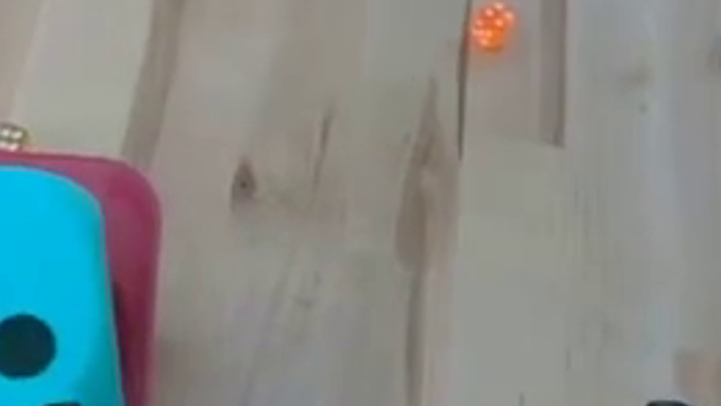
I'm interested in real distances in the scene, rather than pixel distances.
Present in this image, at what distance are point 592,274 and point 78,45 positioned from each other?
221mm

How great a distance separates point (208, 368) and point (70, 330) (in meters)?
0.093

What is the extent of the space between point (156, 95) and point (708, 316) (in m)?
0.233

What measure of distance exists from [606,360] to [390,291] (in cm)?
8.5

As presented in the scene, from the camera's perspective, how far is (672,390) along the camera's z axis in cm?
34.0

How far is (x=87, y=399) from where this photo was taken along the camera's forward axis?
0.216m

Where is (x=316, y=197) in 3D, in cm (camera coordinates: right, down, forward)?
(-1.8, -0.2, 34.5)

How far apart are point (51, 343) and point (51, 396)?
13 mm

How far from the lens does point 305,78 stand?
14.53 inches

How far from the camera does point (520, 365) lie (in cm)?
33.2

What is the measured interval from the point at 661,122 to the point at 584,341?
0.111 meters

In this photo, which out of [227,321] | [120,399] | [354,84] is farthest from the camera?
[354,84]

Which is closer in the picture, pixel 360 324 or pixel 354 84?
pixel 360 324

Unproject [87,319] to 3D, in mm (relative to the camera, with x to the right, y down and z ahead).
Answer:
(-70, 29, 221)

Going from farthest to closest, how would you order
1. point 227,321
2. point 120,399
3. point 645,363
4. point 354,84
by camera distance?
point 354,84, point 645,363, point 227,321, point 120,399

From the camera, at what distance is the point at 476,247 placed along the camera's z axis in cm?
35.0

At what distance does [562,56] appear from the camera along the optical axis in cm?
40.3

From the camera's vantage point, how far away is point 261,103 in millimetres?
359

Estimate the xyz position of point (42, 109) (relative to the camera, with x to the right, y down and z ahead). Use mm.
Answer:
(-122, -36, 337)

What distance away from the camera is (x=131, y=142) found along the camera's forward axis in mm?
339

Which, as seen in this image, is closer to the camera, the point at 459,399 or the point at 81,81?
the point at 459,399

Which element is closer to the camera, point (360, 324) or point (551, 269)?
point (360, 324)

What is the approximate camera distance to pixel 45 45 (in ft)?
1.148
